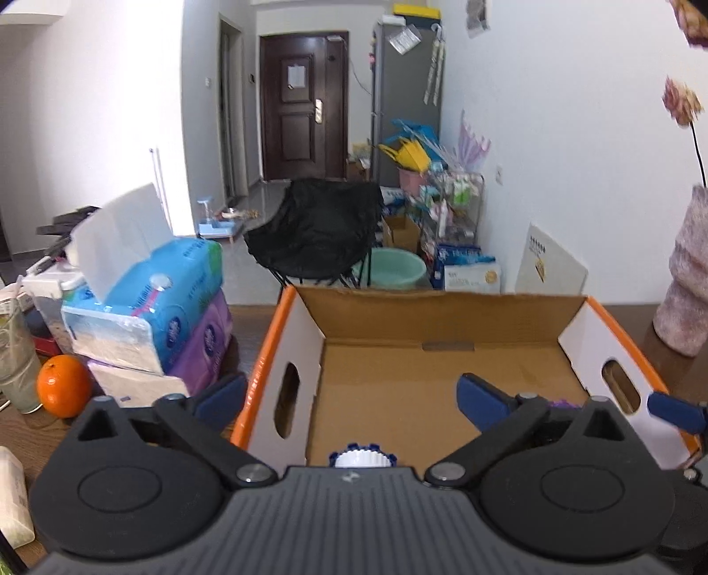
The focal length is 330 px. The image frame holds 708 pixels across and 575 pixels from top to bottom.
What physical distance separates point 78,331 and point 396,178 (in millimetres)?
2675

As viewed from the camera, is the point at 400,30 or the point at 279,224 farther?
the point at 400,30

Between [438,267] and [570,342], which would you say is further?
[438,267]

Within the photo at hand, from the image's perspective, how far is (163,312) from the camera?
20.5 centimetres

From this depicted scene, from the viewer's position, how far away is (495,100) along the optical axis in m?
1.428

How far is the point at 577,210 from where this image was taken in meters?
0.920

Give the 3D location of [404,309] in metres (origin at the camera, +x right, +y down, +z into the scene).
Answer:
(0.050, 0.014, 0.317)

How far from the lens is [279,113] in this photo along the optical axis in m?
3.816

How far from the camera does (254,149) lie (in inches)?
150.84

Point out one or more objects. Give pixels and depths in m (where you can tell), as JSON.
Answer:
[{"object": "orange-rimmed cardboard box", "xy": [305, 322], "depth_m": 0.307}, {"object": "glass", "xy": [17, 358]}]

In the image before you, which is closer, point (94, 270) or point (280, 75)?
point (94, 270)

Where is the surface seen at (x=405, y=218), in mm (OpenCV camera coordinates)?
(363, -521, 2202)

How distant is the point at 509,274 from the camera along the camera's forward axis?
4.724 feet

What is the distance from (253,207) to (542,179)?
8.991 feet

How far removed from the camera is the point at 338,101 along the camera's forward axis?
377.6 centimetres

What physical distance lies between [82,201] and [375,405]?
125.42 inches

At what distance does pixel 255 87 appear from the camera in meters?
3.526

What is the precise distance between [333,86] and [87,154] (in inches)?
120.13
